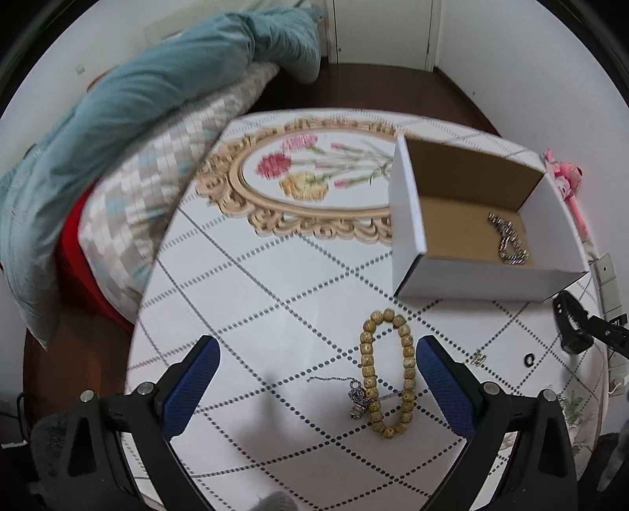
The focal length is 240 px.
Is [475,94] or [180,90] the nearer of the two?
[180,90]

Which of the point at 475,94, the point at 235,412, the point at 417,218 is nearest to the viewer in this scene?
the point at 417,218

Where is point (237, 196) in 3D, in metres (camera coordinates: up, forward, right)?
(0.077, 0.248, -0.086)

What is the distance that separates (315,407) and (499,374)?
0.511 ft

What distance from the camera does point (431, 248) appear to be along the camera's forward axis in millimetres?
199

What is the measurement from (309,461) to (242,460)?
0.170 feet

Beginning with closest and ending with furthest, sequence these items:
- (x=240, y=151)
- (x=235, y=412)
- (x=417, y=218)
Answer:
(x=417, y=218), (x=235, y=412), (x=240, y=151)

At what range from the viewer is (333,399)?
15.5 centimetres

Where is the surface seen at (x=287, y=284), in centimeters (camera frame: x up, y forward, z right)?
(-1.5, 19.8, -2.4)

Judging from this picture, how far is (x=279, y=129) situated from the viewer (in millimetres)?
302

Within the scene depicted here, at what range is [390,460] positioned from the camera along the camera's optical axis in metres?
0.13

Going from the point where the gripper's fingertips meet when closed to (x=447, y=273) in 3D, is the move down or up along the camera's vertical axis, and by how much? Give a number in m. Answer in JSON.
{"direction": "up", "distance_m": 0.030}

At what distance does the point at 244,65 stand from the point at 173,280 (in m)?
0.52

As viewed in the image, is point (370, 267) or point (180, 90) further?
point (180, 90)

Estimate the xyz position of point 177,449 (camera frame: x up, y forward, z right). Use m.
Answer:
(-0.156, 0.135, -0.118)

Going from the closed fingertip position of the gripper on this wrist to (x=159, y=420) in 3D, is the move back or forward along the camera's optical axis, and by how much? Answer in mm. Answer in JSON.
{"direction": "back", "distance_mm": 77}

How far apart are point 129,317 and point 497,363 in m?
0.43

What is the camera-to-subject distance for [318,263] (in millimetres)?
204

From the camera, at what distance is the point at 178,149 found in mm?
293

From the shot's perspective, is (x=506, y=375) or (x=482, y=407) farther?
(x=506, y=375)

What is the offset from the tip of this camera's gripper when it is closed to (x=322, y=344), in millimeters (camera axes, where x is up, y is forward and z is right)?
(-24, 43, 5)

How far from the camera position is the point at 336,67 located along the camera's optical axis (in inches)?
57.07

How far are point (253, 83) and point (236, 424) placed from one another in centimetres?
65.7

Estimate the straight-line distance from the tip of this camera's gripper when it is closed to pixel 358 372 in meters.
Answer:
0.06

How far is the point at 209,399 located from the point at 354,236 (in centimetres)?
18.5

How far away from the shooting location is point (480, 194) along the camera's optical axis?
206 millimetres

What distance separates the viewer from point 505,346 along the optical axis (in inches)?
6.06
